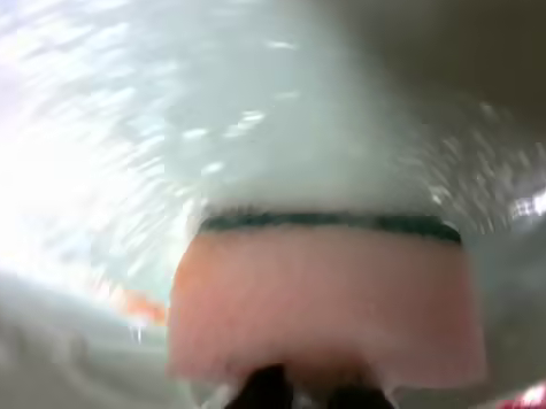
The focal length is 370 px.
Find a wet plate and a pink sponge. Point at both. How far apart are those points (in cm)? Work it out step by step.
Wet plate: pixel (175, 133), depth ≈ 6.6 cm
Pink sponge: pixel (323, 306), depth ≈ 7.8 cm
Difference across the image ≈ 4.3 cm
Depth difference = 7.8 − 6.6 = 1.2 cm
Distance = √(difference across the image² + depth difference²) = √(4.3² + 1.2²) = 4.5 cm
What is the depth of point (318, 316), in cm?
7.7
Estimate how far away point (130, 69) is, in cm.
5.8
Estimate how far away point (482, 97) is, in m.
0.068
